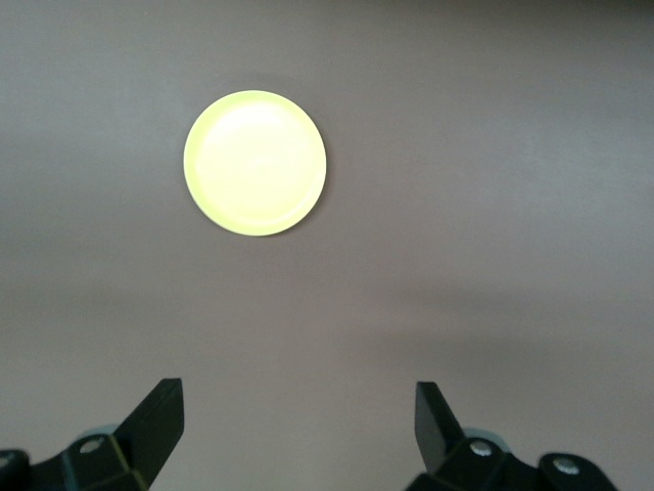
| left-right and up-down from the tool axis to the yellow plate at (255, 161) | Left 84 mm, up 131 mm. |
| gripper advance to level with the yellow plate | 381 mm. |
